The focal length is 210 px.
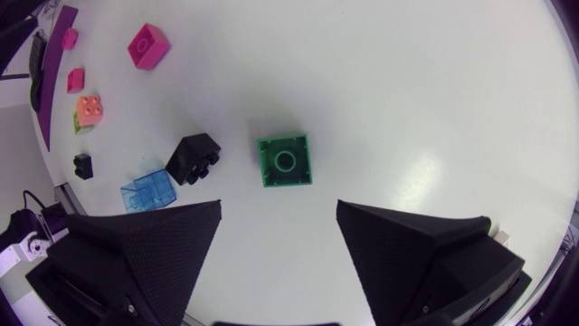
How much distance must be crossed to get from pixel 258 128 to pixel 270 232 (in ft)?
0.28

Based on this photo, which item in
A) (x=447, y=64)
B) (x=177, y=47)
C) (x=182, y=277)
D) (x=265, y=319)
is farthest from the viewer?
(x=265, y=319)

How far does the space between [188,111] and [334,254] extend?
0.569 ft

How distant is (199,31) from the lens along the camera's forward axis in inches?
5.65

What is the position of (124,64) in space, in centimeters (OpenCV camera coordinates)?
(-17.5, -9.7, 16.4)

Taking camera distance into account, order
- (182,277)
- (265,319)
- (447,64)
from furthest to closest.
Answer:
(265,319)
(447,64)
(182,277)

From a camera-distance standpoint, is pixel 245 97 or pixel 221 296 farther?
pixel 221 296

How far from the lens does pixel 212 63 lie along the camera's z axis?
0.15 meters

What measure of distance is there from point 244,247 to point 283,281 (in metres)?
0.05

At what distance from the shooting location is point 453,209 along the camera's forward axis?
0.437 ft

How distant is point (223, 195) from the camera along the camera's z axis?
16.6 cm

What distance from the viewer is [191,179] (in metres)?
0.14

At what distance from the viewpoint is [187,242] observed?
0.08m

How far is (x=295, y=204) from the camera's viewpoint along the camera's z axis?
157mm

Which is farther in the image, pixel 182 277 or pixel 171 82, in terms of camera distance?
pixel 171 82

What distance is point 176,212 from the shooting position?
0.07 m

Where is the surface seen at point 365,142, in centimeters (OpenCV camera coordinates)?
(5.9, -0.7, 13.9)

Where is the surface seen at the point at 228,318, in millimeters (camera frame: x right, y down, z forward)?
(-72, 224, 205)

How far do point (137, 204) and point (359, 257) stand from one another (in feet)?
0.64

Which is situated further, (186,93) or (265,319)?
(265,319)

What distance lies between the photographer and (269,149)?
0.461 ft

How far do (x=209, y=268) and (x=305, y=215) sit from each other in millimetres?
127

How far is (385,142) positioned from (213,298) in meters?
0.26
